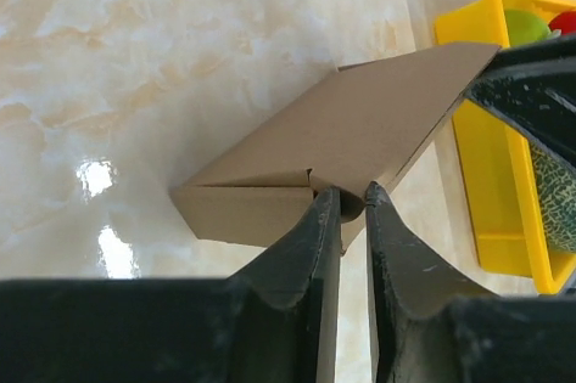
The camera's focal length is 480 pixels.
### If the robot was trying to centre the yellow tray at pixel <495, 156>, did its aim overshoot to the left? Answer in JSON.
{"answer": "yes"}

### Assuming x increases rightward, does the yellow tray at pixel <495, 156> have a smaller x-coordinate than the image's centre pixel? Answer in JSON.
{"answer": "no"}

